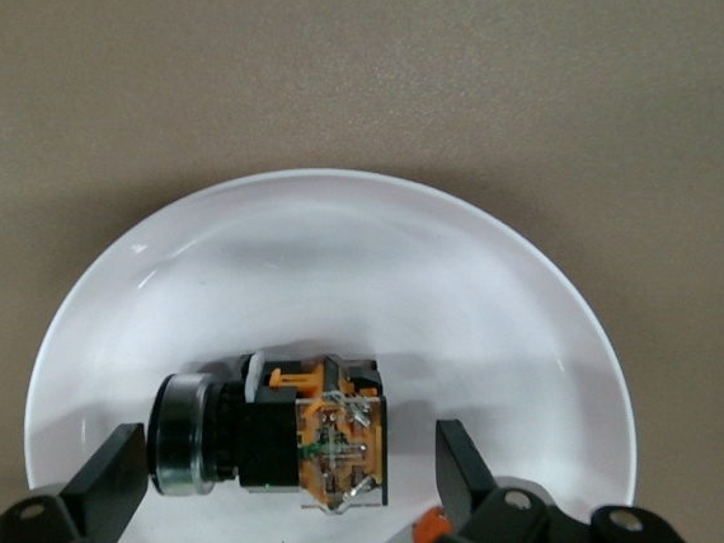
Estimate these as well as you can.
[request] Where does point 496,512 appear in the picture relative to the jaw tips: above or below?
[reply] Below.
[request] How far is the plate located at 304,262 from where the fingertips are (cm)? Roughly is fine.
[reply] Around 6 centimeters.
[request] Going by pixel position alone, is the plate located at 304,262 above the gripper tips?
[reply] Yes.
